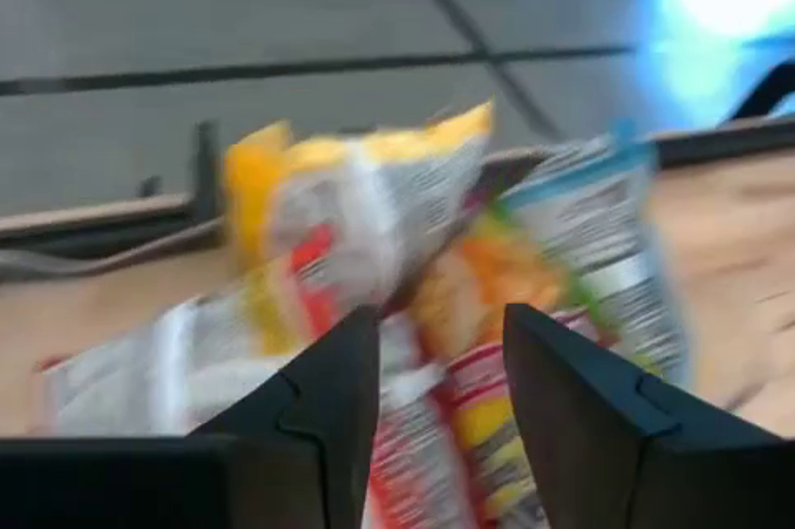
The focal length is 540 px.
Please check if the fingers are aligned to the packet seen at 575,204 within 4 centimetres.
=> no
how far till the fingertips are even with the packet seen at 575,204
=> approx. 116 millimetres
